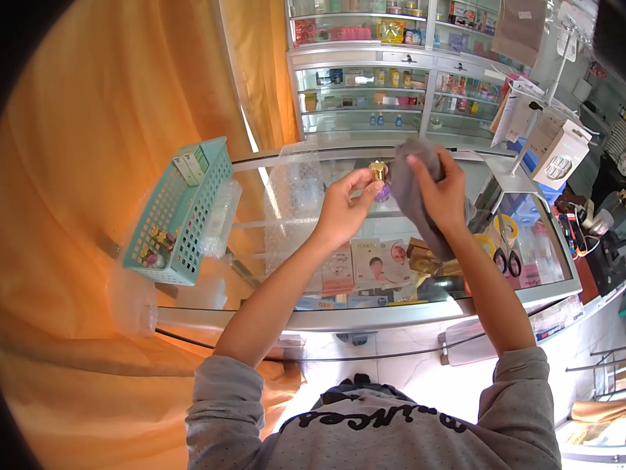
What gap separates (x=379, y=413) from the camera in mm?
229

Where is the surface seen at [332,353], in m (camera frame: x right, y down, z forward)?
(0.092, 0.631, 1.176)

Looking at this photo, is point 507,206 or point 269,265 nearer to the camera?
point 269,265

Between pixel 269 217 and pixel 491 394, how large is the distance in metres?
0.435

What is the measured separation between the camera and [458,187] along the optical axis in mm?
262

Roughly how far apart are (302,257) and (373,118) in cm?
167.6

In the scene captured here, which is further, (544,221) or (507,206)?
(507,206)

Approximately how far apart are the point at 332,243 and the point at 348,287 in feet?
0.876

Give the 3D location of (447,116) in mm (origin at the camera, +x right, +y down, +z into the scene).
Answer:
(995, -949, 1477)

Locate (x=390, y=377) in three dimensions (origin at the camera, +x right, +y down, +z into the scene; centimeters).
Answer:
(40.5, 77.0, 108.3)

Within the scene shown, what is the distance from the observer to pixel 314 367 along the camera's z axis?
1191mm

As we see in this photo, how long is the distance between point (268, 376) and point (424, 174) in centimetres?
102.8

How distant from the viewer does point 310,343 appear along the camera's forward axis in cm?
123.3

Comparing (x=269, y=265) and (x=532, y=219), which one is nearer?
(x=269, y=265)

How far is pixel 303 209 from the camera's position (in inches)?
16.37

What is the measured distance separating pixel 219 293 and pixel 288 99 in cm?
138.4

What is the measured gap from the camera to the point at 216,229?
380mm

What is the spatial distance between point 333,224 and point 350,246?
0.281m

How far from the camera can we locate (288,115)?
159.2cm

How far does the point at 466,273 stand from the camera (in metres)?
0.272

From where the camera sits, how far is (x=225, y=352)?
26.3 cm
